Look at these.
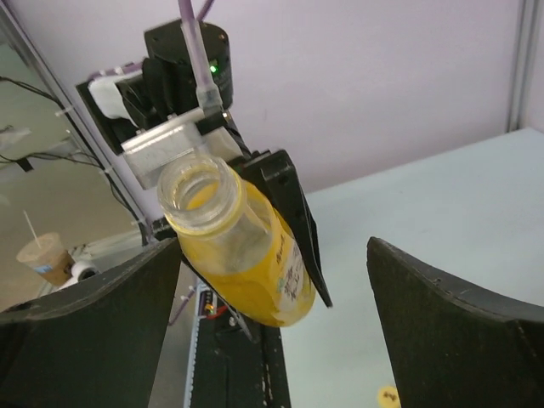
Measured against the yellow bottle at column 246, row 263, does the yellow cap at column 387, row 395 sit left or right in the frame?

right

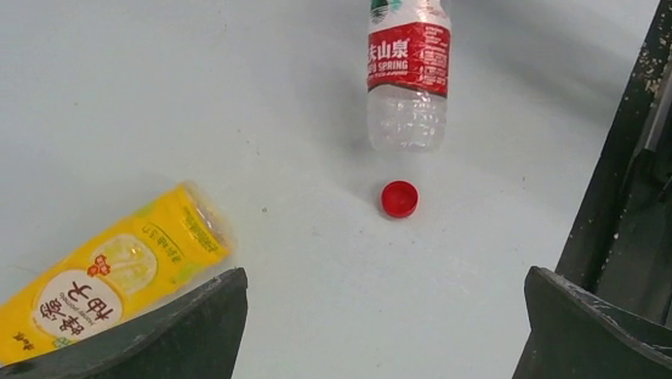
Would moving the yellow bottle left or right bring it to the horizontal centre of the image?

right

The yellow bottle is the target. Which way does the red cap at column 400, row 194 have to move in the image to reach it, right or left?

left

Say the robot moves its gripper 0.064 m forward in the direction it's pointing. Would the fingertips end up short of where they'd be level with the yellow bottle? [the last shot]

yes

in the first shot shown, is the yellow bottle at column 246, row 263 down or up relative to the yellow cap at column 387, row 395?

up

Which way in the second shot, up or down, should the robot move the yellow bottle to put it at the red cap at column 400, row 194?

up

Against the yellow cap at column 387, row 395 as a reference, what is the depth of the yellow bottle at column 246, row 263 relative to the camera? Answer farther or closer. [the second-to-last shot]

closer

